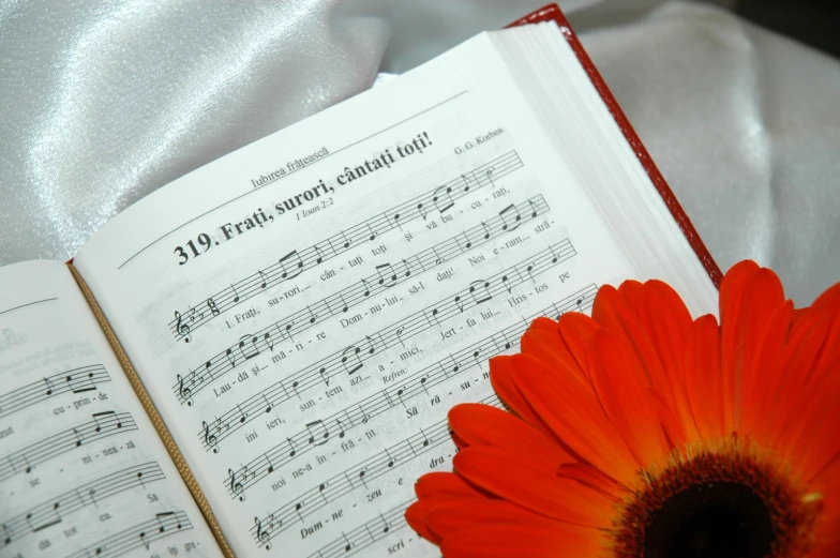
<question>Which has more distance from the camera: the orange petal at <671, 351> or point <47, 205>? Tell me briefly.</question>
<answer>It's point <47, 205>.</answer>
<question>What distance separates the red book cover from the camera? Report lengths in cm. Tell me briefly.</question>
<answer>Approximately 26.1 centimeters.</answer>
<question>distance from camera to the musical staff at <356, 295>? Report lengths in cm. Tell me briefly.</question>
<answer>Around 25.3 centimeters.</answer>
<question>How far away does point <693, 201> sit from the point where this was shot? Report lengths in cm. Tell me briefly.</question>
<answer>Looks like 29.3 centimeters.</answer>
